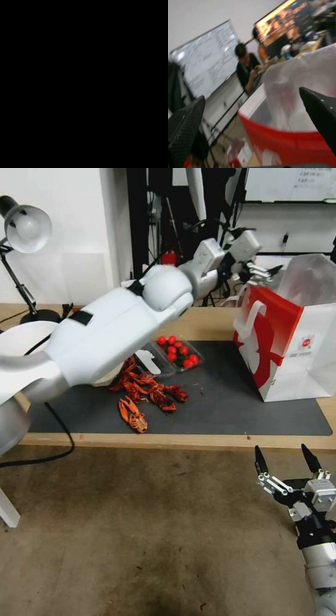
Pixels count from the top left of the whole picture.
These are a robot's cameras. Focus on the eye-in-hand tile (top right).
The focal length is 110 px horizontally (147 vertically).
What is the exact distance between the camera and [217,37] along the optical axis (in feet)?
7.904

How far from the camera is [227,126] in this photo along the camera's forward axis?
2.578 metres

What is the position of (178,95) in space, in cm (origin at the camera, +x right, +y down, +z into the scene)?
(-61.0, 7.1, 89.0)

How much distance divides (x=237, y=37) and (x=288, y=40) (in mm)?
1684

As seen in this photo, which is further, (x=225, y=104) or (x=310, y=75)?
(x=225, y=104)

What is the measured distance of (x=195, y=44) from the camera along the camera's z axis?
6.856ft

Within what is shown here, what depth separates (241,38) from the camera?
9.435 ft

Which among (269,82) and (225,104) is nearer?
(269,82)

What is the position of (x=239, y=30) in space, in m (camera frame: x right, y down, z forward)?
(-0.331, -1.009, 2.855)

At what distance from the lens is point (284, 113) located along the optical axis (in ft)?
1.306

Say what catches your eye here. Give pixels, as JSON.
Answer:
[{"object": "bag", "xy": [293, 131]}]

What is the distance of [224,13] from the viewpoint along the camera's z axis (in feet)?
8.670

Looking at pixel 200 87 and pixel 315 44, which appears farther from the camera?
pixel 200 87

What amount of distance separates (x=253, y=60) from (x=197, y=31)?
1268 mm

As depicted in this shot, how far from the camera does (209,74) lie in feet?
7.240

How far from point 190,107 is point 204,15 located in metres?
2.685

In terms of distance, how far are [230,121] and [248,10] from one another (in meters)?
2.263

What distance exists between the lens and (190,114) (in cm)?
8.5
